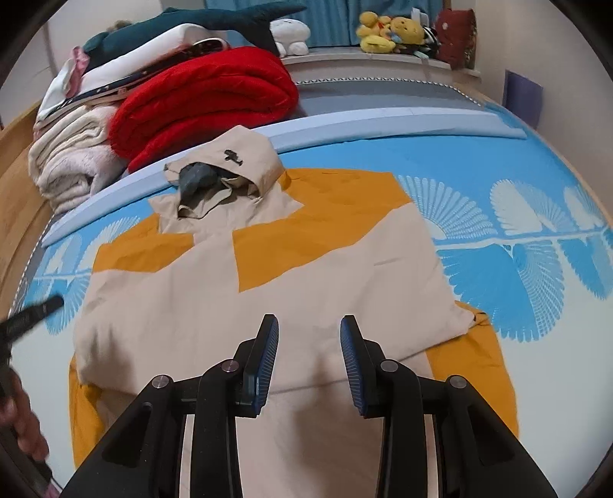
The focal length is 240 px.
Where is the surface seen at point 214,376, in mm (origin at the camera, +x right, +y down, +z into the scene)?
(-33, 41, 72)

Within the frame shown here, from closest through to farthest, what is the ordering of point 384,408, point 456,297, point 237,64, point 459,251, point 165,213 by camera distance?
point 384,408 → point 456,297 → point 459,251 → point 165,213 → point 237,64

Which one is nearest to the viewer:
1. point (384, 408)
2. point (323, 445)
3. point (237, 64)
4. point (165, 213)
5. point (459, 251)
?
point (384, 408)

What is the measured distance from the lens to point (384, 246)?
0.265 metres

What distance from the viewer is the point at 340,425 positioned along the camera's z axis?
174 millimetres

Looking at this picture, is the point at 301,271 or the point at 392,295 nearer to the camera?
the point at 392,295

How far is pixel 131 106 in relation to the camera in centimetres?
39.2

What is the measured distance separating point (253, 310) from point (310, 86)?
96.1 cm

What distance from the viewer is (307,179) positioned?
380 mm

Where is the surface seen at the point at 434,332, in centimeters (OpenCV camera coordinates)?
(12.2, 7.0, 19.7)

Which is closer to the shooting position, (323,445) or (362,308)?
(323,445)

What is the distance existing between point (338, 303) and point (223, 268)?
0.146 metres

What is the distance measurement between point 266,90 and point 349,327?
58.3cm

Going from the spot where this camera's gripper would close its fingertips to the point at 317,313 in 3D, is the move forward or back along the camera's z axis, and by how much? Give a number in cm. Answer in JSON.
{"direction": "forward", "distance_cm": 11.9}

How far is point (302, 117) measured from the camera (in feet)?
1.910

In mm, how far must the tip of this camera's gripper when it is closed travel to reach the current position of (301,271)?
155

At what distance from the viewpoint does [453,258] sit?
270 millimetres

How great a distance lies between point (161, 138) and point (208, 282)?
1.716 ft

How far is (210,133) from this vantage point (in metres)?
0.548

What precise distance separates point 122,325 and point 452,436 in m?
0.375

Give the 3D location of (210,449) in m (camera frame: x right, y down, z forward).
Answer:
(-0.025, 0.050, 0.043)

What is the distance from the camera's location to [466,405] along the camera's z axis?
0.053m

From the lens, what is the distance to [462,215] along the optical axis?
311 mm

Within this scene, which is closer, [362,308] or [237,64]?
[362,308]

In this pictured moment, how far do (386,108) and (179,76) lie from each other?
0.559m

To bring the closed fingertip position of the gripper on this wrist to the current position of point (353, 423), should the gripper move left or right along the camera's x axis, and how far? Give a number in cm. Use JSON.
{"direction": "right", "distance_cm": 4.0}

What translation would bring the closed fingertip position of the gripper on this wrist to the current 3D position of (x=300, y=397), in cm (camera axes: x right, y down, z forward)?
(-0.8, 9.3, 6.6)
